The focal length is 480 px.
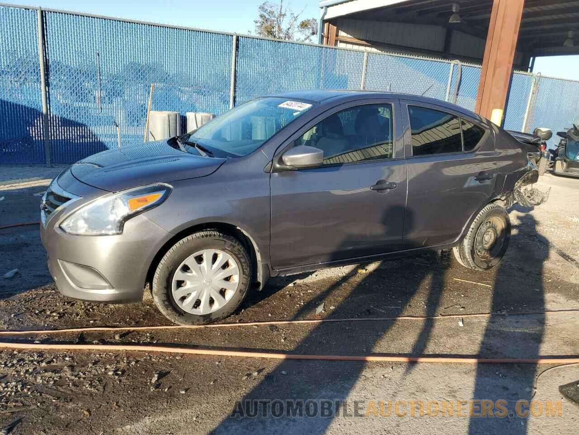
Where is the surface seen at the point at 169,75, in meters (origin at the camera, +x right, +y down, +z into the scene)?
(-2.54, -2.99, 10.07)

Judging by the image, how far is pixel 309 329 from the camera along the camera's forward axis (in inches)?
145

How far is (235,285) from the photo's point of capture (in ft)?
11.8

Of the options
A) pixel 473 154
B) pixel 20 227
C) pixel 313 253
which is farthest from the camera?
pixel 20 227

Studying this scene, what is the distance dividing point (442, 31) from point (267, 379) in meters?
25.2

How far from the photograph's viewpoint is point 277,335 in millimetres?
3564

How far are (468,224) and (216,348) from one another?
9.33ft

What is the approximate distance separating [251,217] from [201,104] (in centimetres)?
759

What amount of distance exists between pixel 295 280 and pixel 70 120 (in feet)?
22.9

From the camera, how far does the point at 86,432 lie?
8.07 feet

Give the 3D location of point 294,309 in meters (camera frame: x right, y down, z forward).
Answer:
(0.04, 0.77, 3.99)

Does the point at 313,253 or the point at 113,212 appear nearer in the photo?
the point at 113,212

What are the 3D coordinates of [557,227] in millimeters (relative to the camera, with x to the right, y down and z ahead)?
(4012, 145, 7105)

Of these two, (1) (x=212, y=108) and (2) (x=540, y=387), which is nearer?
(2) (x=540, y=387)

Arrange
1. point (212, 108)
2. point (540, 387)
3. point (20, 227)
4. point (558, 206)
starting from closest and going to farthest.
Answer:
1. point (540, 387)
2. point (20, 227)
3. point (558, 206)
4. point (212, 108)

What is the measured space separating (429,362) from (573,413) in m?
0.87

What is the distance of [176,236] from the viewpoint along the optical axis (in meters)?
3.31

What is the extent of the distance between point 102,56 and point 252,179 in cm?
747

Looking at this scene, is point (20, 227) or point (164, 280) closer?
point (164, 280)

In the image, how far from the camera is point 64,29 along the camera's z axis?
9.08 metres

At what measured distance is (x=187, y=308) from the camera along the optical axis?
347cm

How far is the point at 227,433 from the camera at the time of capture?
8.27 feet

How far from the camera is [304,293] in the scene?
4.32m
